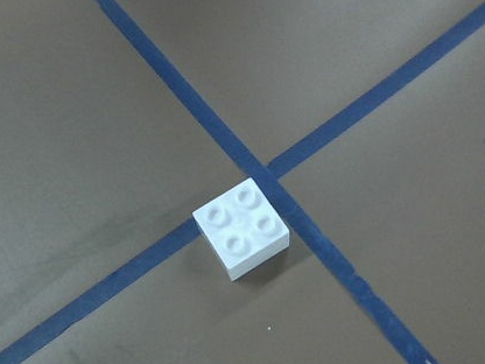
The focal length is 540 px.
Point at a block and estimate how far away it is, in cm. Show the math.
Pixel: (240, 224)
Edges: (222, 195), (263, 260)
Span in the image = √((263 - 222)² + (260 - 195)²) = 77 px
Real span ≈ 3.4 cm
Depth = focal length · real span / span in the image = 540 · 3.4 / 77 = 23.8 cm
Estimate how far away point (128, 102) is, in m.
0.30
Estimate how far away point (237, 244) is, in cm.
23.5
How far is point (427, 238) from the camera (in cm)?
24.9
